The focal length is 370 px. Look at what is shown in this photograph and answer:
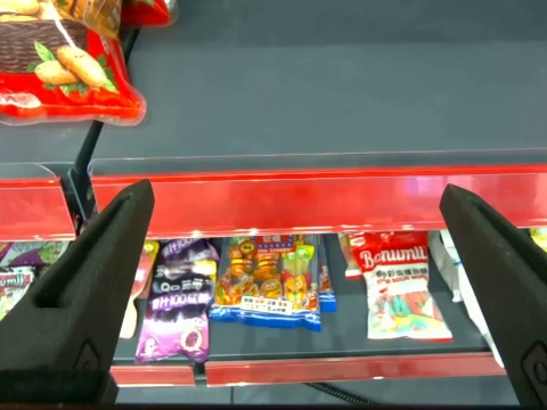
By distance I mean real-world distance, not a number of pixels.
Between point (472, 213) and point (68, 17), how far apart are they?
235mm

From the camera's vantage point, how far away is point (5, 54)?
8.51 inches

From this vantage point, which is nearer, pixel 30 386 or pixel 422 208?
pixel 30 386

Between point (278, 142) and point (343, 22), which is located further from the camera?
point (343, 22)

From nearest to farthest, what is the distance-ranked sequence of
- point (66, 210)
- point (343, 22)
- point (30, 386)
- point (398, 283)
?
point (30, 386) < point (66, 210) < point (343, 22) < point (398, 283)

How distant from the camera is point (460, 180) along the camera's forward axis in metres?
0.212

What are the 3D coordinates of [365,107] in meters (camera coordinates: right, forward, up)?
(0.059, 0.242, 0.063)

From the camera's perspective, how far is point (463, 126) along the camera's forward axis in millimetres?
230

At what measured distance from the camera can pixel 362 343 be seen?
0.527 metres

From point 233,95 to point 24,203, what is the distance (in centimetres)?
14.3

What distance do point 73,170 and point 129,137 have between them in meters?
0.037

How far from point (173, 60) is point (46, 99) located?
0.307ft

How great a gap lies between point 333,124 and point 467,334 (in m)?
0.455

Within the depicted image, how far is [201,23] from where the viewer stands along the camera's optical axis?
315 mm

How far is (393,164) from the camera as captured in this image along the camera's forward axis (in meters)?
0.216

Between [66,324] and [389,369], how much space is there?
55.4 cm

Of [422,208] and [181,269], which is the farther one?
[181,269]

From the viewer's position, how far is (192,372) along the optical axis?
20.60 inches

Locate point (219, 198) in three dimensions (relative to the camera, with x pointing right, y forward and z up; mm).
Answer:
(-31, 213, 4)

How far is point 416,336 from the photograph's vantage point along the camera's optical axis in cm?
52.9

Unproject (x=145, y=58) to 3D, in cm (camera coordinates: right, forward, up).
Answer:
(-9.7, 28.3, 11.1)

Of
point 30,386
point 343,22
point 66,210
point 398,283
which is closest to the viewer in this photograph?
point 30,386

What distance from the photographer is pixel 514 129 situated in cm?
22.9
